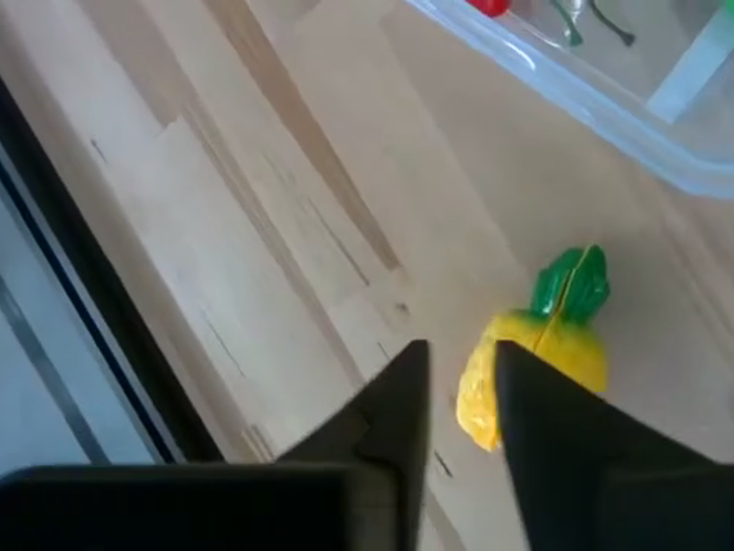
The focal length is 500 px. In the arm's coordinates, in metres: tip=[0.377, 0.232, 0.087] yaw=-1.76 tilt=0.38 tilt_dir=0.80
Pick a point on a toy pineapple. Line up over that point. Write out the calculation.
Toy pineapple: at (546, 328)
Spot straight below the gripper: (520, 305)
Gap right in the picture ≈ 0.010 m
Gap up in the picture ≈ -0.005 m
Picture right, in the arm's axes = (cos(yaw), sin(yaw)) = (cos(-1.76), sin(-1.76)) = (-0.188, -0.982)
Picture up, in the arm's axes = (-sin(yaw), cos(yaw)) = (0.982, -0.188)
Move = gap right × picture right + gap up × picture up = 0.010 × (-0.188, -0.982) + (-0.005) × (0.982, -0.188) = (-0.007, -0.009) m
Target = tip + move = (0.377, 0.232) + (-0.007, -0.009) = (0.370, 0.223) m
Length of the move = √((-0.007)² + (-0.009)²) = 0.011 m
Lined up to begin with (within 0.02 m)? 0.011 < 0.02, so yes
